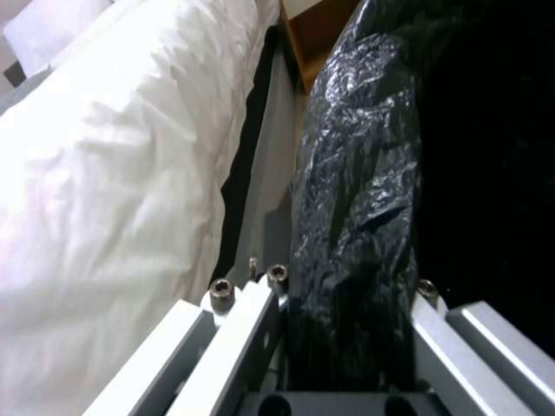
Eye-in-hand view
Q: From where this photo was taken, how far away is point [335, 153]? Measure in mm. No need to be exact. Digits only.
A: 88
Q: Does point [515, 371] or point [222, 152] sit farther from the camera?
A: point [222, 152]
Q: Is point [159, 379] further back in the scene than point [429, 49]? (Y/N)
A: N
